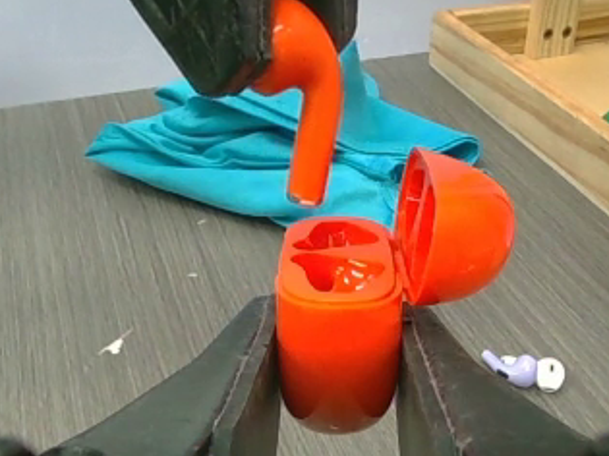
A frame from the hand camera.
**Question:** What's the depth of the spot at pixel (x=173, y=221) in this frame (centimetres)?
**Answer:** The camera sees the spot at pixel (x=173, y=221) at a depth of 50.8 cm.

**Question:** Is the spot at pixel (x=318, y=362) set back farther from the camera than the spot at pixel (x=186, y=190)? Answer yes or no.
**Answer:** No.

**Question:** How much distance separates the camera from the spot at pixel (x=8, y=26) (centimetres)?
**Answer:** The depth of the spot at pixel (x=8, y=26) is 67.1 cm.

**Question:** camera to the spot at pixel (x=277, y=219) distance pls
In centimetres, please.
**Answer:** The camera sees the spot at pixel (x=277, y=219) at a depth of 49.3 cm.

